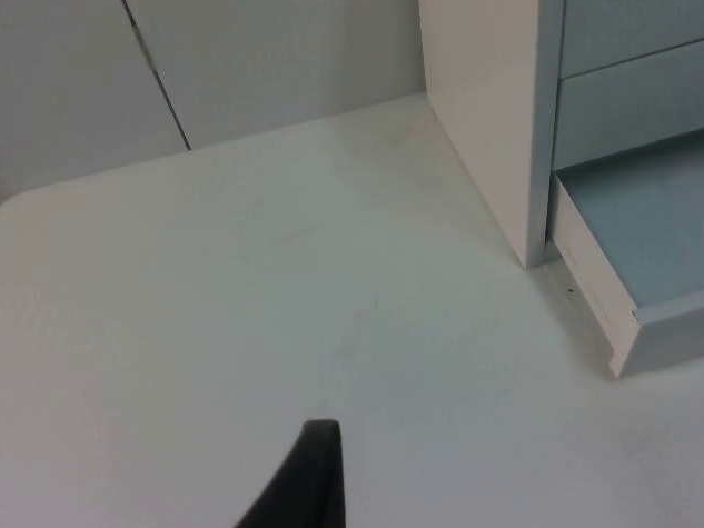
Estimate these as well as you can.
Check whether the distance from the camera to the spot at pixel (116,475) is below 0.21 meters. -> no
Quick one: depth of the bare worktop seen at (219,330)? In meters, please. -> The bare worktop seen at (219,330) sits about 0.564 meters away.
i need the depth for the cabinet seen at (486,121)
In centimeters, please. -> It's 54.2 centimeters away.
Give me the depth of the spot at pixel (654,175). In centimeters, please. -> Roughly 55.5 centimeters.
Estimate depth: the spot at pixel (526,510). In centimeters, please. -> Approximately 42.7 centimeters.
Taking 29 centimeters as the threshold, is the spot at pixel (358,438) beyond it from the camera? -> yes
